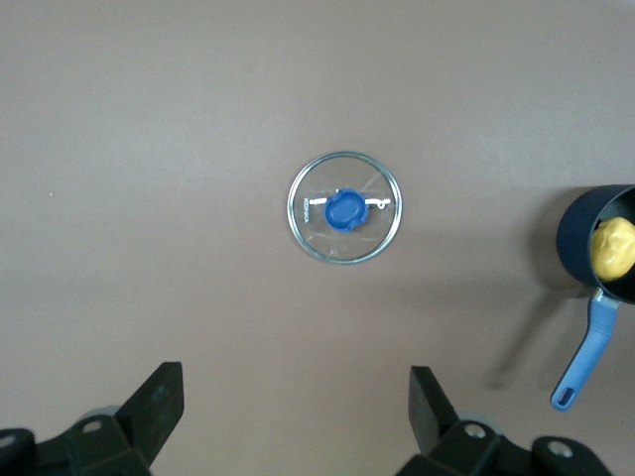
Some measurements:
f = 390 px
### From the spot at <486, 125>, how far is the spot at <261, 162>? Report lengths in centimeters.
34.2 centimeters

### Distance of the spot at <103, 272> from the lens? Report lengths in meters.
0.607 meters

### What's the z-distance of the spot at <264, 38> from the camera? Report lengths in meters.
0.557 meters

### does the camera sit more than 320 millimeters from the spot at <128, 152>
yes

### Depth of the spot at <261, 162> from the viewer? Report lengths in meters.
0.582 meters

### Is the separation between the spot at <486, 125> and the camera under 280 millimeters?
no

